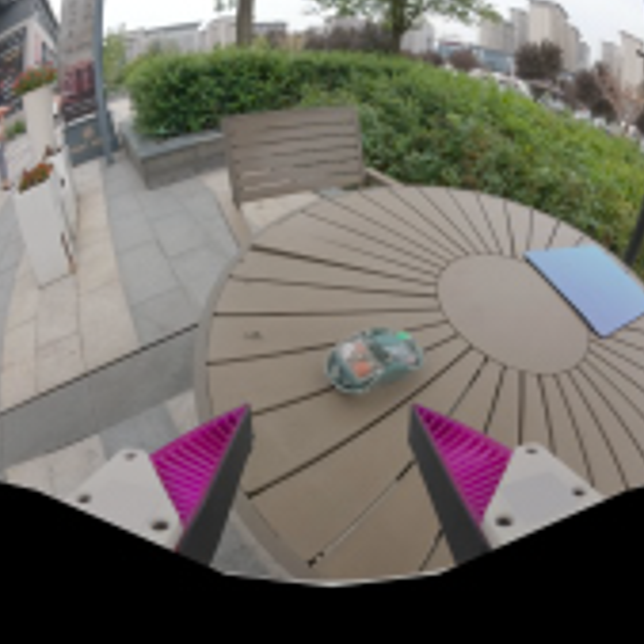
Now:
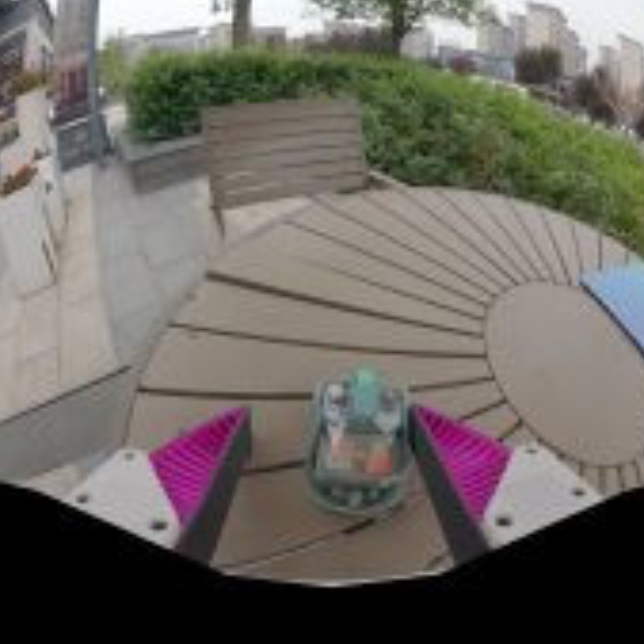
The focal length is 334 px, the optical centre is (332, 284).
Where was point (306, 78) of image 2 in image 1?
[309, 77]
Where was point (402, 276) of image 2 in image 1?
[384, 249]
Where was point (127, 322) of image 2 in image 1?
[146, 306]
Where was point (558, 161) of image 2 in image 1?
[545, 158]
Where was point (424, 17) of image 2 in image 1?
[424, 14]
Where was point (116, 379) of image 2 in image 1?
[139, 356]
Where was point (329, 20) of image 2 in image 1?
[330, 17]
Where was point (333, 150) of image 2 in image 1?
[335, 152]
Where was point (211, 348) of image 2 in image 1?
[260, 291]
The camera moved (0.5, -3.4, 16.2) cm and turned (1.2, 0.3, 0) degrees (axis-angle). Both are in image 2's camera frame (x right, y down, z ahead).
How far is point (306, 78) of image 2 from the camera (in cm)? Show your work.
Match in image 1: (309, 77)
Lens distortion: too large to triangulate
Depth ≈ 308.5 cm
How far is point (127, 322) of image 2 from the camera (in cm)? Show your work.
Match in image 1: (146, 306)
Lens distortion: too large to triangulate
Depth ≈ 132.9 cm
